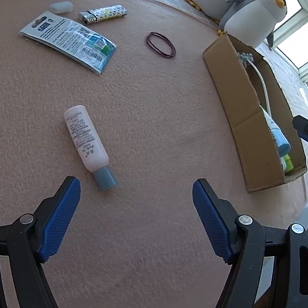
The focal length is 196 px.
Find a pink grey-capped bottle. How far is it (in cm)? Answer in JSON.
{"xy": [88, 143], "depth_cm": 14.9}
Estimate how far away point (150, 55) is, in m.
0.26
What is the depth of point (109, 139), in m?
0.18
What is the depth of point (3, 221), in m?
0.11
